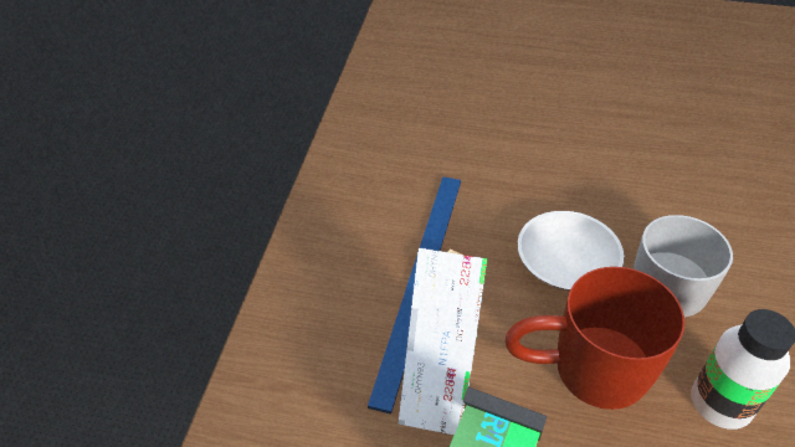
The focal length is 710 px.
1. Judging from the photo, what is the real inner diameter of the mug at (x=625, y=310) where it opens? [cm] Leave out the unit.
7
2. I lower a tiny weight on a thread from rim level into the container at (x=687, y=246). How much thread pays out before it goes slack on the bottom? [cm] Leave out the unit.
4
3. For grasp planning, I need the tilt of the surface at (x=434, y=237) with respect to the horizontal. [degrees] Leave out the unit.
0
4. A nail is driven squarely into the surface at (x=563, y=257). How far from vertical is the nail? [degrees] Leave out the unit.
0
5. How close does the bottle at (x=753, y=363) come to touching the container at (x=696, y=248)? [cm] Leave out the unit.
5
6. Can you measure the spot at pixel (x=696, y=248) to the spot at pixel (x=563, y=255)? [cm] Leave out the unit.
11
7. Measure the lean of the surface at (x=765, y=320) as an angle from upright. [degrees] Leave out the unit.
90
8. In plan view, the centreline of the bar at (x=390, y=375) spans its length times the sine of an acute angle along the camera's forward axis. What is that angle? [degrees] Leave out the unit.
75
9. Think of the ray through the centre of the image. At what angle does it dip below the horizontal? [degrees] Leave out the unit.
47
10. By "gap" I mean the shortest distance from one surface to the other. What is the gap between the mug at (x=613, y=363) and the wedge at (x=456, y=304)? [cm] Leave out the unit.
2
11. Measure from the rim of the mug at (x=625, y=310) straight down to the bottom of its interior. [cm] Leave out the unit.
7
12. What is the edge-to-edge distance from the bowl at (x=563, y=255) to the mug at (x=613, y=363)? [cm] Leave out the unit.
2
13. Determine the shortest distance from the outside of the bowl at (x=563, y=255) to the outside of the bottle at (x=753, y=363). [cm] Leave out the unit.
9
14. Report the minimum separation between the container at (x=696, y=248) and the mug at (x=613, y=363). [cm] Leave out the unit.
3
